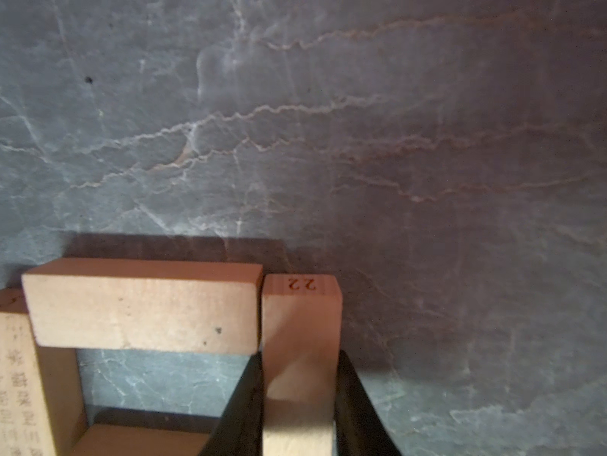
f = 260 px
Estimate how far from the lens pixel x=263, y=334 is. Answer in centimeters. 7.9 centimeters from the camera.
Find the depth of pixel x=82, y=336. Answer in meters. That's 0.083 meters.
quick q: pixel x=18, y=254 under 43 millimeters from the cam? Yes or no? no
